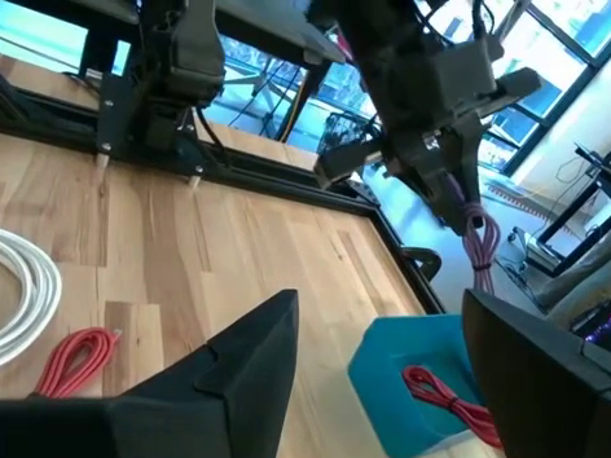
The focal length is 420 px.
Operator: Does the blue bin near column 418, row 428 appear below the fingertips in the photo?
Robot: yes
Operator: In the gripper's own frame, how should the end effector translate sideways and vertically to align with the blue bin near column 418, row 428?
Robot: right 4.9 centimetres, down 22.1 centimetres
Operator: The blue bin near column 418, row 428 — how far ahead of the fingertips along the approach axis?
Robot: 17.5 centimetres
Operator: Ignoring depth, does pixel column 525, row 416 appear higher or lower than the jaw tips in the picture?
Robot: lower
